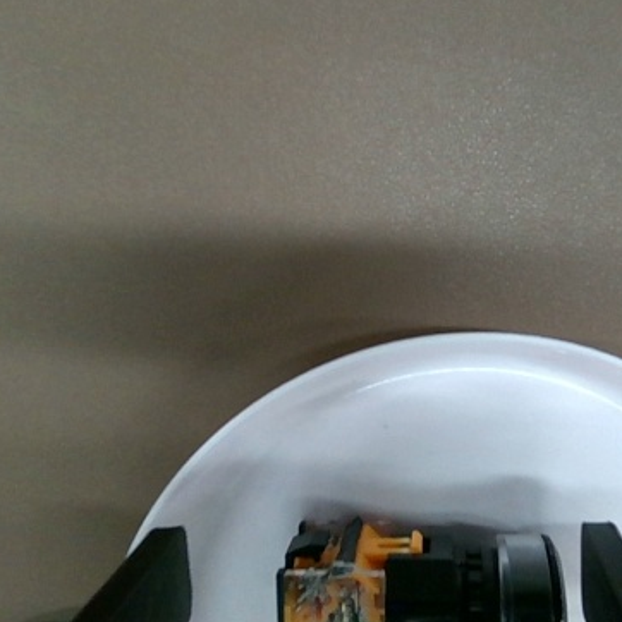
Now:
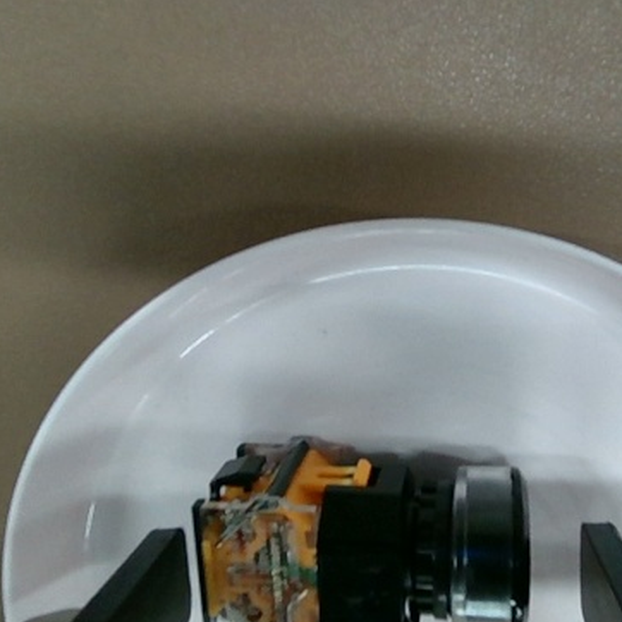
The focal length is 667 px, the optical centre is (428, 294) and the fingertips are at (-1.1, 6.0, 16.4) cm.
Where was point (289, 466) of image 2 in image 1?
[351, 538]
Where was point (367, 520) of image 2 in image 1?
[426, 583]
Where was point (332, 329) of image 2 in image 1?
[379, 424]
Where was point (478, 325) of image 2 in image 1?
[505, 412]
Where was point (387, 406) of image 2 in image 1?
[427, 482]
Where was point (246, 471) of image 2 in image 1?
[316, 543]
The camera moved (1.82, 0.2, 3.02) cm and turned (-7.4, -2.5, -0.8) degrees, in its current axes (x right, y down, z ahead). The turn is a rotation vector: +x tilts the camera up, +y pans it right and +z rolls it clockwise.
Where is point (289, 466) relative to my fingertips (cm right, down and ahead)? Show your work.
In image 1: (351, 538)
Lens distortion: small
With the camera's turn undone = (351, 538) rotated by (7.4, 2.5, 0.8) degrees = (380, 443)
Parallax in x = 380 - 289 = 91 px
Pixels from centre = 380 - 428 = -48 px
Depth = (focal length * move right - pixels from centre * move ahead) / parallax = (667 * 1.82 - (-48) * 3.02) / 91 = (1213.94 - (-144.96)) / 91 = 1358.9 / 91 = 14.9 cm
Right of the camera = (x - centre x) * depth / focal length = (289 - 428) * 14.9 / 667 = -3.1 cm
Down from the camera = (y - centre y) * depth / focal length = (466 - 294) * 14.9 / 667 = 3.8 cm
Offset = (right, down, depth) - fingertips = (-3.1, 3.8, 14.9) - (-1.1, 6.0, 16.4) = (-2.0, -2.2, -1.5) cm
Would the fingertips close on that exact spot? no
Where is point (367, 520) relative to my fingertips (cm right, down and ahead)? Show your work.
In image 1: (426, 583)
Lens distortion: small
With the camera's turn undone = (426, 583) rotated by (7.4, 2.5, 0.8) degrees = (451, 486)
Parallax in x = 451 - 367 = 84 px
Pixels from centre = 451 - 428 = 23 px
Depth = (focal length * move right - pixels from centre * move ahead) / parallax = (667 * 1.82 - 23 * 3.02) / 84 = (1213.94 - 69.46) / 84 = 1144.48 / 84 = 13.6 cm
Right of the camera = (x - centre x) * depth / focal length = (367 - 428) * 13.6 / 667 = -1.2 cm
Down from the camera = (y - centre y) * depth / focal length = (520 - 294) * 13.6 / 667 = 4.6 cm
Offset = (right, down, depth) - fingertips = (-1.2, 4.6, 13.6) - (-1.1, 6.0, 16.4) = (-0.1, -1.4, -2.8) cm
Would the fingertips close on that exact spot? maybe
